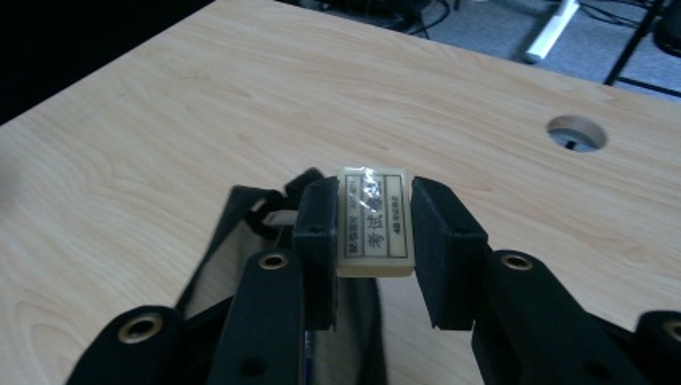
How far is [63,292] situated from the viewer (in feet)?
0.883

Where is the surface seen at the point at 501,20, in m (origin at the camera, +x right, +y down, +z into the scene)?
(0.732, -0.779, 1.567)

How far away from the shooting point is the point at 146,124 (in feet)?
1.268

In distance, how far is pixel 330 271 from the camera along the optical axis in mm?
78

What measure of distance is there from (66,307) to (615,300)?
39.0 centimetres

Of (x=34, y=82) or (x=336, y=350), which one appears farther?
(x=34, y=82)

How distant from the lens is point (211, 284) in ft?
0.852

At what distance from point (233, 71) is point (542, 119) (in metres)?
0.353

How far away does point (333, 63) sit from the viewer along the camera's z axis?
42.6 cm

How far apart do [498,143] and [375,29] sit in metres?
0.246

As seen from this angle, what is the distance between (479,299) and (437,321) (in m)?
0.011

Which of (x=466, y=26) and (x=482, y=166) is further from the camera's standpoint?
(x=466, y=26)

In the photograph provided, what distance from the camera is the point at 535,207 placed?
27.7 centimetres

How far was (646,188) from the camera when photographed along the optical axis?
278 mm

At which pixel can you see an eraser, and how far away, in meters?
[373,218], 0.101 meters

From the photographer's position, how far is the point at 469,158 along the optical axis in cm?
31.4

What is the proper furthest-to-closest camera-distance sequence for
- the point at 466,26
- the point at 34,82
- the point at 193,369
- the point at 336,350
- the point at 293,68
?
the point at 466,26 → the point at 34,82 → the point at 293,68 → the point at 336,350 → the point at 193,369

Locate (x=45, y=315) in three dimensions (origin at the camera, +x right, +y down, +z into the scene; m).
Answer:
(-0.220, 0.092, 0.260)
